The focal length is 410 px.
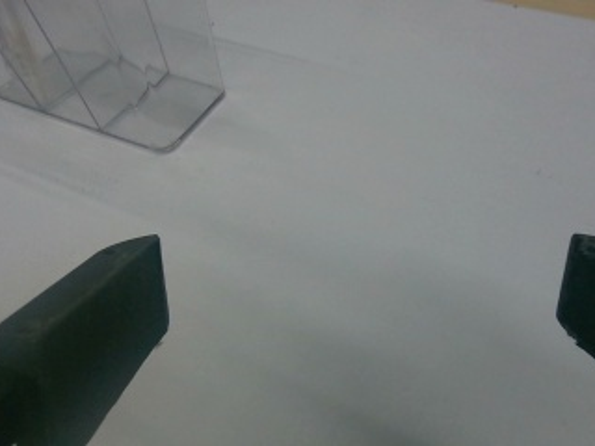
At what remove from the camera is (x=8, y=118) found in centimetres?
23.6

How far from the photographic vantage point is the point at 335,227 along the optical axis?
177mm

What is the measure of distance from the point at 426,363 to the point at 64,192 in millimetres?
179

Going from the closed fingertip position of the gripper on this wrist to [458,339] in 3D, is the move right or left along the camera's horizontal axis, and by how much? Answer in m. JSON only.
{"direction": "right", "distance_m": 0.043}

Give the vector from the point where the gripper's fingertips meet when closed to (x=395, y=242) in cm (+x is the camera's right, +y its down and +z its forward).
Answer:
(2.6, 0.2, 5.9)

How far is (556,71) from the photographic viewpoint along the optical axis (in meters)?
0.235

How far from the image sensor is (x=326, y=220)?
0.180 m

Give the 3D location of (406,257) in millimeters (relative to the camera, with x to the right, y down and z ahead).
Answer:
(45, 14, 166)

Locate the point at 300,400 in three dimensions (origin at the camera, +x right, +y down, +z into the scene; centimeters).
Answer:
(0.1, 5.9, 13.5)

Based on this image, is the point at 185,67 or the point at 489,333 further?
the point at 185,67

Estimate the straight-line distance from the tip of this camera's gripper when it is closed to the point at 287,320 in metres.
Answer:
0.055

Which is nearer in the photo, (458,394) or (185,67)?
(458,394)

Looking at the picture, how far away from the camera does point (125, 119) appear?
22.7 cm

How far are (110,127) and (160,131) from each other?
0.092ft

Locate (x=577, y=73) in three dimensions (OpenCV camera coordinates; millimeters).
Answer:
(170, -91, 233)

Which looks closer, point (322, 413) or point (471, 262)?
point (322, 413)

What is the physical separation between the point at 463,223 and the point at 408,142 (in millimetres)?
56

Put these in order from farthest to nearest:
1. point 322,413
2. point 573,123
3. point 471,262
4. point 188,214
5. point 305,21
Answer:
point 305,21, point 573,123, point 188,214, point 471,262, point 322,413

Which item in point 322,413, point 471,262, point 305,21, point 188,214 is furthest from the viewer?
point 305,21

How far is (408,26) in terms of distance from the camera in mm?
273

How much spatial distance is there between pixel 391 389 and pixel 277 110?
0.514 ft

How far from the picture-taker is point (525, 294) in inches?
5.99

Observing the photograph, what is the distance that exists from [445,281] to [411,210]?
1.46 inches

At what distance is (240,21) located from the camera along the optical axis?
0.288 m

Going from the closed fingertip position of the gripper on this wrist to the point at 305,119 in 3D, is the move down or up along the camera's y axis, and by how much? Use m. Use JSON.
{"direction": "up", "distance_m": 0.063}

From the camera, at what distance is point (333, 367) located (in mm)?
141

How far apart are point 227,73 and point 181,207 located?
10.6 centimetres
